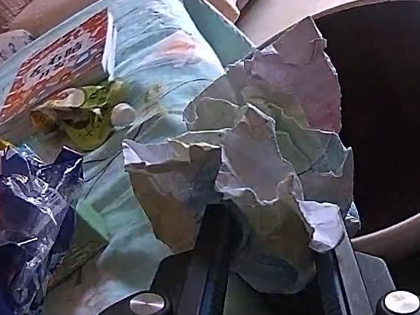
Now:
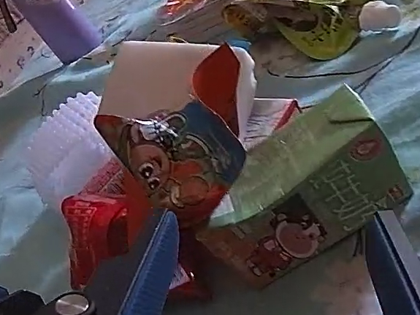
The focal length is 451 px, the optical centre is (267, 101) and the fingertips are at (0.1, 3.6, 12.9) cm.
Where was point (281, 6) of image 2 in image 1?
[64, 110]
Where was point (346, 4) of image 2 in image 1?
[106, 106]
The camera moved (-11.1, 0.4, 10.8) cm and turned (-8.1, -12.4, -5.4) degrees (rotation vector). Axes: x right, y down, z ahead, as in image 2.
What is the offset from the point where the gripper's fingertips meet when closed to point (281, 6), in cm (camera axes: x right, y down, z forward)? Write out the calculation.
In image 1: (64, 110)
Lens distortion: too large to triangulate
Estimated depth ≈ 32.2 cm
Right of the camera = (x - centre x) · depth / focal length = (281 - 267) · 32.2 / 451 = 1.0 cm
Down from the camera = (y - centre y) · depth / focal length = (6 - 101) · 32.2 / 451 = -6.8 cm
Offset = (right, down, depth) - fingertips = (1.0, -6.8, 32.2) - (0.1, 3.6, 12.9) = (0.9, -10.4, 19.3) cm
Between the fingers? no
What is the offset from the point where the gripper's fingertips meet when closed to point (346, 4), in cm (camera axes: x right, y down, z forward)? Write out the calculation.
In image 1: (106, 106)
Lens distortion: too large to triangulate
Estimated depth ≈ 30.2 cm
Right of the camera ≈ 5.4 cm
Down from the camera ≈ -6.7 cm
Offset = (right, down, depth) - fingertips = (5.4, -6.7, 30.2) - (0.1, 3.6, 12.9) = (5.3, -10.3, 17.3) cm
Between the fingers? no
